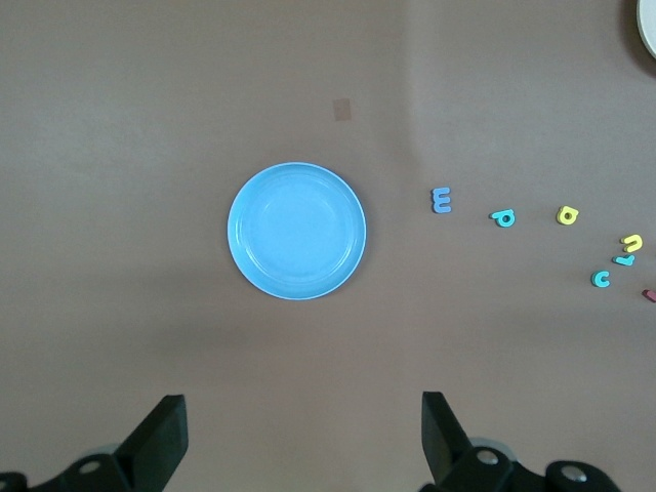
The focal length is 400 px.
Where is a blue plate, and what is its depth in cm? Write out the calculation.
Position in the image: (296, 230)
Edge pixels: (228, 231), (366, 231)
Size in pixels = 366 − 228 = 138 px
Actual size ≈ 19.9 cm
Distance = focal length × actual size / size in pixels = 400 × 19.9 / 138 = 57.7 cm
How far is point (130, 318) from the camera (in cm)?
61.2
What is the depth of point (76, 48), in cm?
55.6
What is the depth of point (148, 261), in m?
0.599
